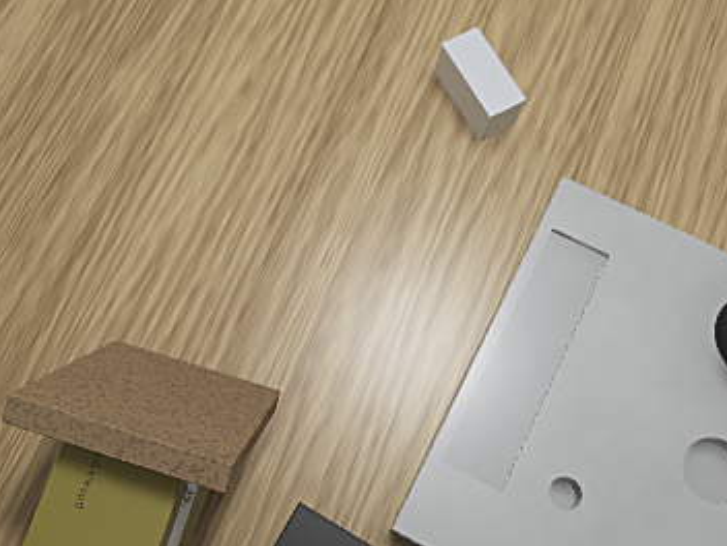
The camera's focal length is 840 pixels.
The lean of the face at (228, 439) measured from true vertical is 26 degrees.
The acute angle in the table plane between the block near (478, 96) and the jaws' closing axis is 64 degrees.
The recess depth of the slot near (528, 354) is 3 mm.
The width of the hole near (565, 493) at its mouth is 13 mm.
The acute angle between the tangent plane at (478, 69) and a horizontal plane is 0 degrees.
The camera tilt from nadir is 20 degrees.
